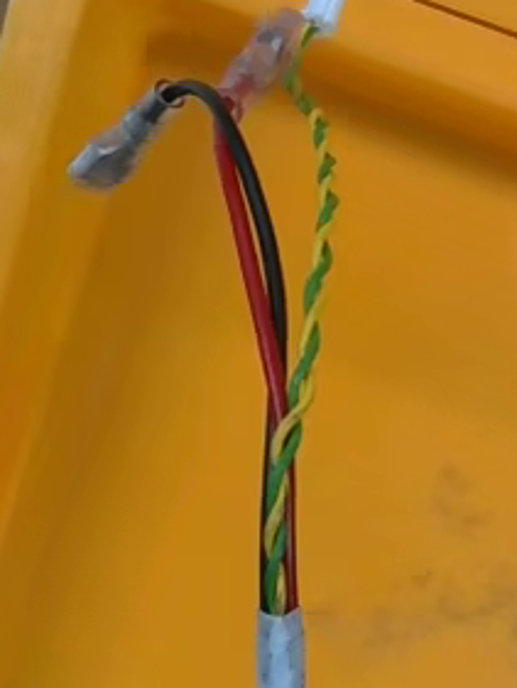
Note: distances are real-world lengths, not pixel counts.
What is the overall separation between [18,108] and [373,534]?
0.168 m

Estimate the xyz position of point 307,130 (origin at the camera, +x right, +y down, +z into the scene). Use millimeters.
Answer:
(14, -62, 281)

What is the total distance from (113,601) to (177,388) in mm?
75

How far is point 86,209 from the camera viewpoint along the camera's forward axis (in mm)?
286

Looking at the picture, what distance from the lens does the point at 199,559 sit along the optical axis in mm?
310

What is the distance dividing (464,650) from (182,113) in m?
0.190

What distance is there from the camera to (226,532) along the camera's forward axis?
308 mm

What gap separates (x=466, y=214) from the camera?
28.4 cm

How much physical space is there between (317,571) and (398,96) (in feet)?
0.488

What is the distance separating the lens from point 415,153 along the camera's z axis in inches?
11.08

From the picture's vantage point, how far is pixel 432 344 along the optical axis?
292mm

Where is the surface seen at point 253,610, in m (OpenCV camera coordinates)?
(-0.001, 0.086, 0.312)

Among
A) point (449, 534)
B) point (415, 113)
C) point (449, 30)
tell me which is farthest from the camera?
point (449, 534)

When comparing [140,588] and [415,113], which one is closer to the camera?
[415,113]

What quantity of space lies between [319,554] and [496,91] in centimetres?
15.8

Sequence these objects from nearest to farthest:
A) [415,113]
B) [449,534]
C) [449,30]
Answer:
[449,30] → [415,113] → [449,534]

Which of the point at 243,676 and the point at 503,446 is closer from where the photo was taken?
the point at 503,446

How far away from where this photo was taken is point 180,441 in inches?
11.94

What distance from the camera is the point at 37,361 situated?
29.2cm

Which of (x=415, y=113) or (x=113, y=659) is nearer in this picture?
(x=415, y=113)

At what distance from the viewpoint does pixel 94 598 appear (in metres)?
0.315

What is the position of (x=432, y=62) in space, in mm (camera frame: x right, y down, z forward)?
(39, -63, 214)

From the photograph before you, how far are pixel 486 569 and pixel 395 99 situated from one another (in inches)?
5.84
